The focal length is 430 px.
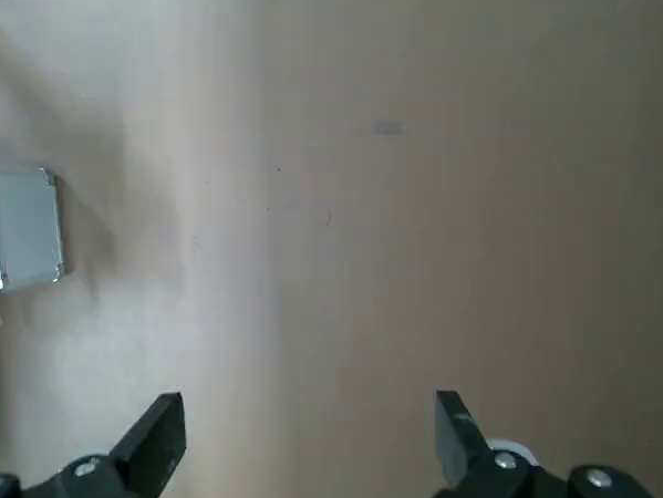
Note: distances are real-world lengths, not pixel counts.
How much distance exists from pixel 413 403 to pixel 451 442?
53.1cm

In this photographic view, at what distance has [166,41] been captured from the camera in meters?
0.586

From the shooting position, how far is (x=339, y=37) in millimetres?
569

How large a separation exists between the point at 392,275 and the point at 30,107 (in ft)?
1.864

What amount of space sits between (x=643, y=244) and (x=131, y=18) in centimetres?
76.7

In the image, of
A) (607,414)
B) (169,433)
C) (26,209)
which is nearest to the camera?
(169,433)

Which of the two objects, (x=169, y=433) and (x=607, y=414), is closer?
(x=169, y=433)

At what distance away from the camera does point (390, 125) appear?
57.8 cm

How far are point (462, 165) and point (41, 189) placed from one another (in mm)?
574

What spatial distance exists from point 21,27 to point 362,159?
513 mm

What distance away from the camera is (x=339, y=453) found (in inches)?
24.90

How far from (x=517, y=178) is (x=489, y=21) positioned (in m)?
0.210

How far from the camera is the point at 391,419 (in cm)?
62.2

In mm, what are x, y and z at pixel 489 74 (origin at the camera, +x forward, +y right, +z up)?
(562, 211, 232)

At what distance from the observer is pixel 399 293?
60.3 cm

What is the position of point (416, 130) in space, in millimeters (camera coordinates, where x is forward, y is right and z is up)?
(576, 116, 161)

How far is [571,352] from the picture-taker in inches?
23.39

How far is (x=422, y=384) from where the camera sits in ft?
2.015

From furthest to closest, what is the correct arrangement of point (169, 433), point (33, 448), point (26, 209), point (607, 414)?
1. point (33, 448)
2. point (607, 414)
3. point (26, 209)
4. point (169, 433)

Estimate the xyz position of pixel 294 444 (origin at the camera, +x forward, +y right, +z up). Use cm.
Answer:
(63.6, -5.4, -29.0)

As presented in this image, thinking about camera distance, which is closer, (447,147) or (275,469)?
(447,147)

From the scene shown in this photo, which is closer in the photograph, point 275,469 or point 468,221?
point 468,221

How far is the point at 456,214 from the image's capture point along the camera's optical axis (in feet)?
1.921
